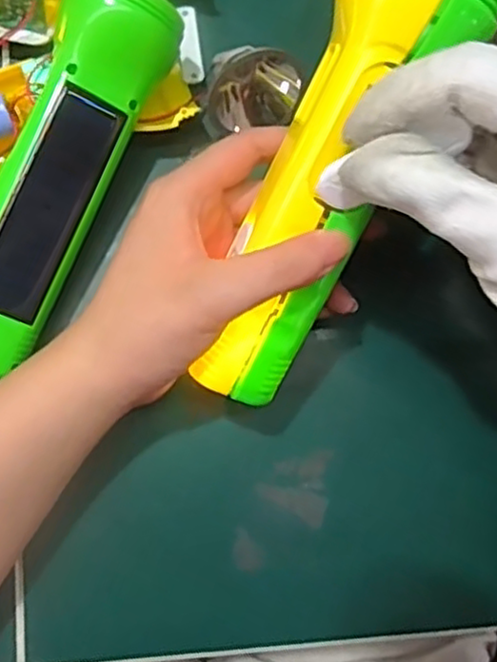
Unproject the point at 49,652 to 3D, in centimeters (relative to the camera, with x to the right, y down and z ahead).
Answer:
(-8.0, 12.8, 28.4)

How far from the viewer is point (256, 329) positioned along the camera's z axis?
245 millimetres

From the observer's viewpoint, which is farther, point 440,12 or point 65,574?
point 65,574

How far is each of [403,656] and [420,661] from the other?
0.034 feet

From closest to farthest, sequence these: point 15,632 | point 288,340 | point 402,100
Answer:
1. point 402,100
2. point 288,340
3. point 15,632

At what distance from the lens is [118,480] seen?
0.294 metres

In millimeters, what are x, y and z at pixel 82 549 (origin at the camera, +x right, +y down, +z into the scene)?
(-69, 89, 290)

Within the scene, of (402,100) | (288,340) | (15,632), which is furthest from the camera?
(15,632)

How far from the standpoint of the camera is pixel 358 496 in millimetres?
304

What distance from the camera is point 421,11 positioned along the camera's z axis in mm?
209

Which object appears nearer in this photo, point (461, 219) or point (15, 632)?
point (461, 219)

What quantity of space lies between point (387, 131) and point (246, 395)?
0.347 ft

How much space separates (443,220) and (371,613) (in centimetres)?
17.8

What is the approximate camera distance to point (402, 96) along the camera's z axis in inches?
7.60

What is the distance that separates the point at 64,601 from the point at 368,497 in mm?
133

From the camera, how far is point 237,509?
29.7 cm

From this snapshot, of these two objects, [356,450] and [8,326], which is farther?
[356,450]

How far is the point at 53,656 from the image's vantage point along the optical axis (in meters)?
0.284

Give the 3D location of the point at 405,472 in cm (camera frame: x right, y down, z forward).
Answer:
(6.6, 6.0, 30.8)

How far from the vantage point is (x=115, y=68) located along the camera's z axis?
26.8cm

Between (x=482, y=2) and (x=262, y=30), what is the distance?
0.433ft

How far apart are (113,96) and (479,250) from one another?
0.156 meters

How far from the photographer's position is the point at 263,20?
1.054 feet
